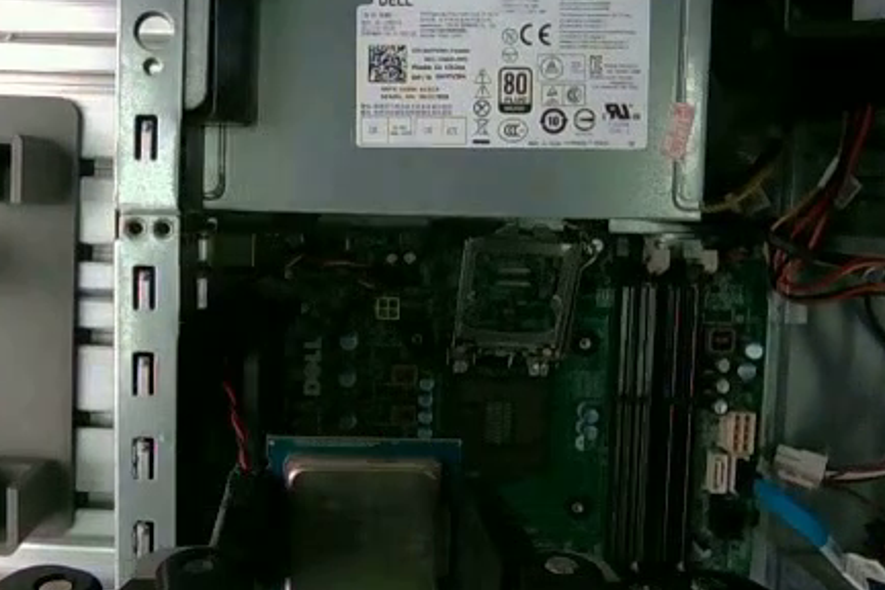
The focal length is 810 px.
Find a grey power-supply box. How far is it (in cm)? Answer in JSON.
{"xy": [478, 58], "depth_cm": 21.5}
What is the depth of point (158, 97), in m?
0.203
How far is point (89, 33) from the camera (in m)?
0.374
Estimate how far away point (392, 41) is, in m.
0.215
